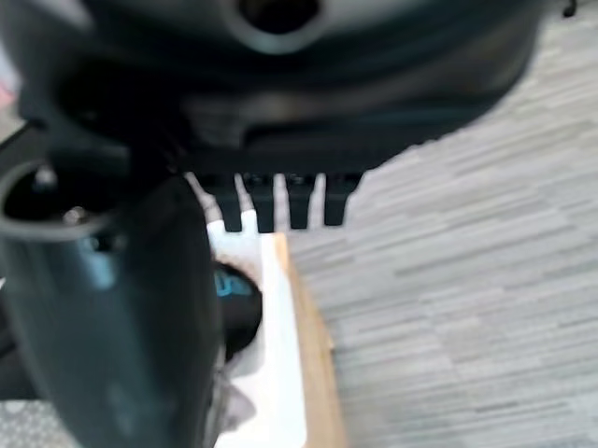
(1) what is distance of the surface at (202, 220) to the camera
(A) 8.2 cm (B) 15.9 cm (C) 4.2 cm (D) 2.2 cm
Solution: (A)
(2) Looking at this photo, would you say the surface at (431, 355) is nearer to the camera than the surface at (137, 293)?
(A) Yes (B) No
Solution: (B)
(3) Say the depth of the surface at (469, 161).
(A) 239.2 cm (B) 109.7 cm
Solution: (B)
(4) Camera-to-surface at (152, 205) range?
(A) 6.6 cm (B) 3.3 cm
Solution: (A)
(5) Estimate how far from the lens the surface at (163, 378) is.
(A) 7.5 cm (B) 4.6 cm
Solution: (A)
